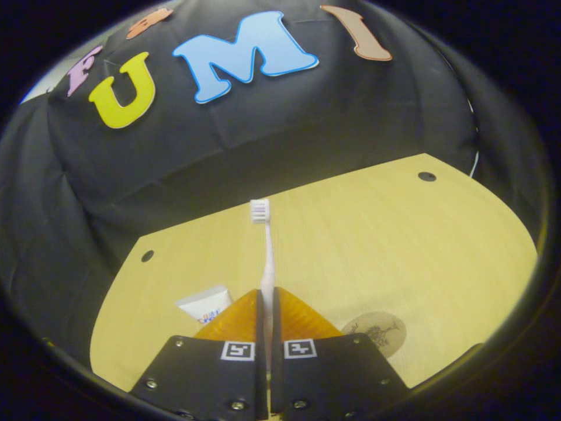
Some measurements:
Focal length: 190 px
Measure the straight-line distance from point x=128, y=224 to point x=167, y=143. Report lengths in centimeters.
About 44.4 centimeters

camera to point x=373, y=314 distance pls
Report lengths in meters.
About 0.185 meters

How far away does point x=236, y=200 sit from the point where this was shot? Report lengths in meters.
About 0.590 meters

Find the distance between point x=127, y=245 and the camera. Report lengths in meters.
About 0.681 meters

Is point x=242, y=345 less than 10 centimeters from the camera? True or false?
True

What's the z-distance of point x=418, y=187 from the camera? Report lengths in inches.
About 15.0 inches

